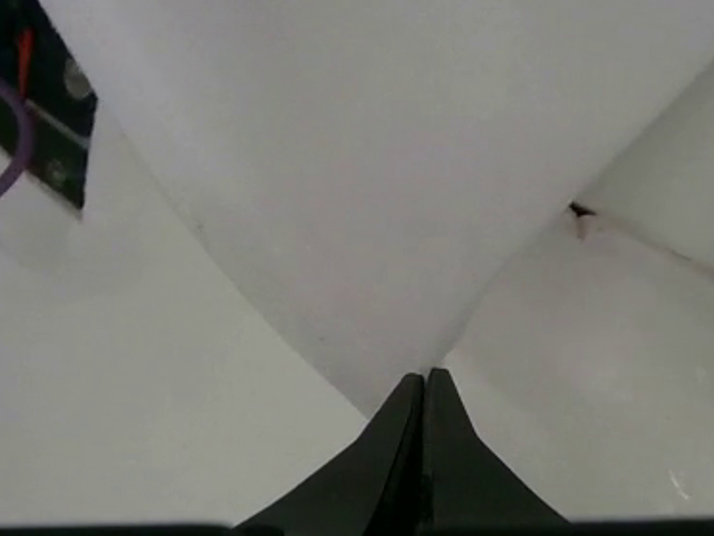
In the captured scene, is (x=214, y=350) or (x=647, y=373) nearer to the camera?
(x=647, y=373)

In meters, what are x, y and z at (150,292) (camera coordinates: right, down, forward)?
(-0.099, 0.012, 0.382)

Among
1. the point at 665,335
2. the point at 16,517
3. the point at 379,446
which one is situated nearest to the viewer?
the point at 379,446

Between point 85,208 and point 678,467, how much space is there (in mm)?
320

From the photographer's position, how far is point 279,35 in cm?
27.1

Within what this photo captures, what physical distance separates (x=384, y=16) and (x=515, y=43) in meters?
0.047

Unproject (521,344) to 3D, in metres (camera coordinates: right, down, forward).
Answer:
(0.056, 0.026, 0.251)

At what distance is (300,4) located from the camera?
268 mm

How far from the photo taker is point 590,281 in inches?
9.14

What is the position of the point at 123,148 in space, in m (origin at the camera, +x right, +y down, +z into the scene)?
(-0.112, -0.057, 0.384)

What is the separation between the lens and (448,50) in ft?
0.816

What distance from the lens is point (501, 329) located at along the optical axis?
0.255 metres

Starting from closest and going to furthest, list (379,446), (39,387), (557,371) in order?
(379,446) < (557,371) < (39,387)

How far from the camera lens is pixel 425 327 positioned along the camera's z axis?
0.266 metres

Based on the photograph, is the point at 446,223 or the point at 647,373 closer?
the point at 647,373

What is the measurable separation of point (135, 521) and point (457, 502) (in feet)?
1.218

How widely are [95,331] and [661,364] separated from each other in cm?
30.5

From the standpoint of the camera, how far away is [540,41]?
23.4 cm

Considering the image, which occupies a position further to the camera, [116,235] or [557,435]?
[116,235]

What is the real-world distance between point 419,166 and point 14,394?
1.122 ft

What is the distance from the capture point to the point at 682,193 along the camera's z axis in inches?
8.53

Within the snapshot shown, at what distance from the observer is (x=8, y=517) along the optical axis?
510mm

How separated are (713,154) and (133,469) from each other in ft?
1.080
